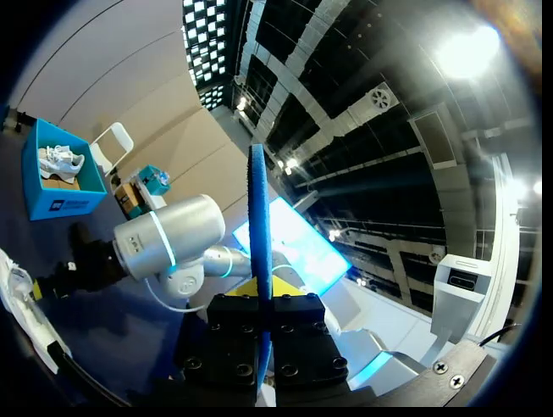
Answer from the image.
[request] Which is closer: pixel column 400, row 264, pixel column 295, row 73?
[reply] pixel column 295, row 73
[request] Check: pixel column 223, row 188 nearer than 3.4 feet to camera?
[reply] no
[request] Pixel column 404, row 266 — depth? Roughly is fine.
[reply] around 16 feet
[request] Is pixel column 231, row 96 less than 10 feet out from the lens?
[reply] no
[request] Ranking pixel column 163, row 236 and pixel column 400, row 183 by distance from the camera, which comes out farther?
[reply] pixel column 400, row 183
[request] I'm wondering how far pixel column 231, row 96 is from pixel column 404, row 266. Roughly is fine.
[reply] around 34 feet
